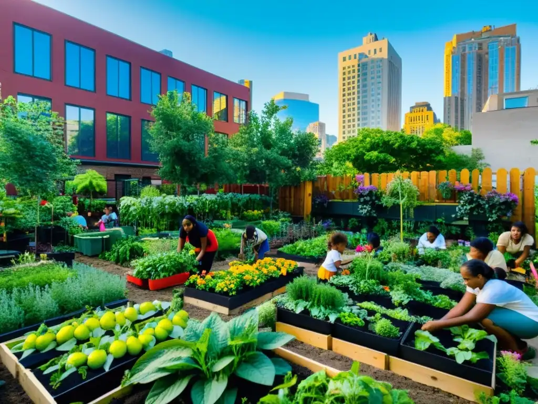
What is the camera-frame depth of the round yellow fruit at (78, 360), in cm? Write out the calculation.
Edges: (67, 359), (87, 359)
Real size parallel to the image plane: about 14.2 cm
Size in the image = 87 - 67 = 20 px
Focal length: about 320 px
Depth = focal length * real size / size in the image = 320 * 14.2 / 20 = 227.2 cm
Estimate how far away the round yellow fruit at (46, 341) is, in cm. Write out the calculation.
Edges: (36, 349), (55, 334)
Real size parallel to the image plane: about 19.0 cm
Size in the image = sqrt((55 - 36)^2 + (349 - 334)^2) = 24 px
Depth = focal length * real size / size in the image = 320 * 19.0 / 24 = 253.3 cm
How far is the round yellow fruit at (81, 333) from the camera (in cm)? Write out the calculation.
Edges: (82, 324), (82, 340)
Real size parallel to the image plane: about 13.6 cm
Size in the image = 340 - 324 = 16 px
Depth = focal length * real size / size in the image = 320 * 13.6 / 16 = 272.0 cm
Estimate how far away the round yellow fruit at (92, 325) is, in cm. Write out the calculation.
Edges: (86, 326), (99, 320)
Real size parallel to the image plane: about 11.7 cm
Size in the image = sqrt((99 - 86)^2 + (326 - 320)^2) = 14 px
Depth = focal length * real size / size in the image = 320 * 11.7 / 14 = 267.4 cm
